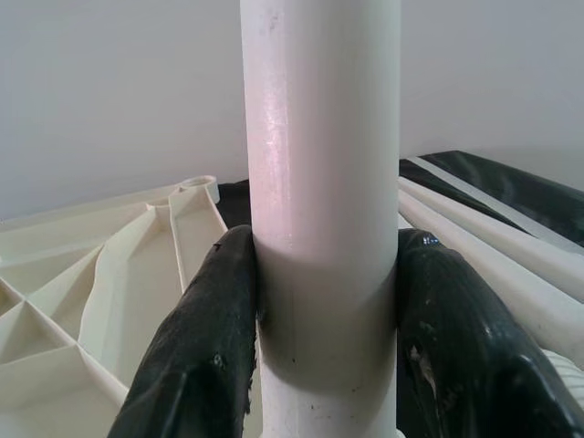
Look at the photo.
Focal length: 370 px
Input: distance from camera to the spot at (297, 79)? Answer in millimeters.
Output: 71 mm
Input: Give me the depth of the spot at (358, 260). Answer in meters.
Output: 0.075 m
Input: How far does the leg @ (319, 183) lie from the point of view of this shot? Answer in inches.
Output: 2.9 in
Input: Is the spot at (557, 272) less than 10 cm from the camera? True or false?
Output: False
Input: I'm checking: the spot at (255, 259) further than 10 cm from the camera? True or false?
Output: False
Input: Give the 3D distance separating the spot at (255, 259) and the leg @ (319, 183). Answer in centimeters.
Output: 2.4 cm
